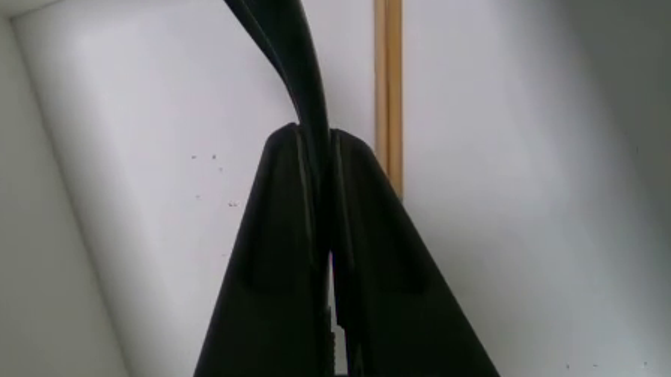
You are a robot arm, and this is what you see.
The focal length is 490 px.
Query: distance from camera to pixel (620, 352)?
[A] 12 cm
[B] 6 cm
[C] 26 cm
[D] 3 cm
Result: C
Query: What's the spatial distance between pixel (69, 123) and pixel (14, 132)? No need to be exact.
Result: 3 cm.
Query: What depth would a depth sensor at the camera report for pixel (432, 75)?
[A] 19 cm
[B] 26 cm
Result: B
